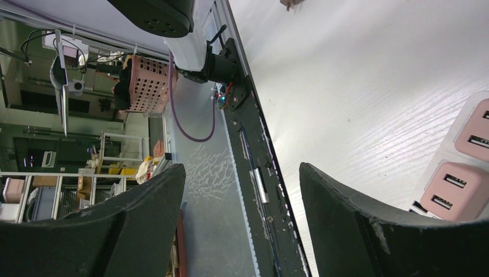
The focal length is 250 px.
Input: Suppose the gripper grabbed at its current spot and missed the white power strip at (x=447, y=154); from the camera's view, was the white power strip at (x=447, y=154) to the left or right of the miss?
(A) left (B) right
Output: B
Input: Judging by the camera image, is 'the gripper is not to the left of the white power strip at (x=447, y=154)' false or true?
(A) false (B) true
Output: A
Input: A caption banner slides in from one edge of the photo. From which edge, top or bottom, must it come to cover the white power strip at (x=447, y=154) before the pink USB plug at (x=455, y=196)?
(A) bottom (B) top
Output: B
Input: If your eyes travel down the frame, which of the pink USB plug at (x=455, y=196) or the white power strip at (x=447, y=154) is the final one they meet?
(A) the white power strip (B) the pink USB plug
Output: B
